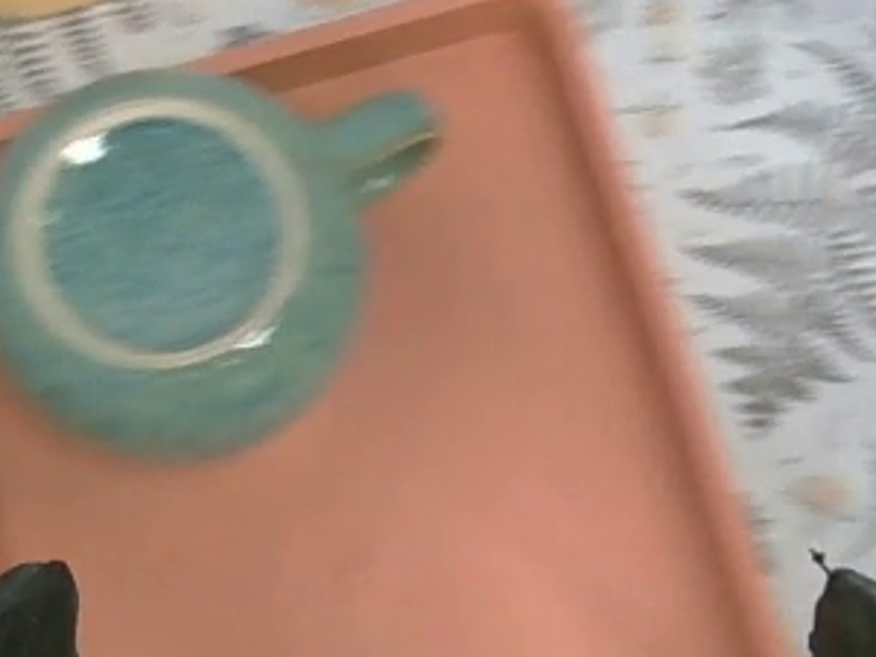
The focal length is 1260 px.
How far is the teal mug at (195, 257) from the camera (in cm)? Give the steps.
True size ≈ 9.8 cm
Edge pixels: (174, 456), (214, 78)
Size in pixels = √((214 − 174)² + (456 − 78)²) = 380 px
Distance from the camera = focal length × true size ÷ size in pixels = 1260 × 9.8 ÷ 380 = 32.5 cm
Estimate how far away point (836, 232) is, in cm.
44.3
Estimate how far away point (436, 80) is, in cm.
42.0
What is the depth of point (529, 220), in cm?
41.7
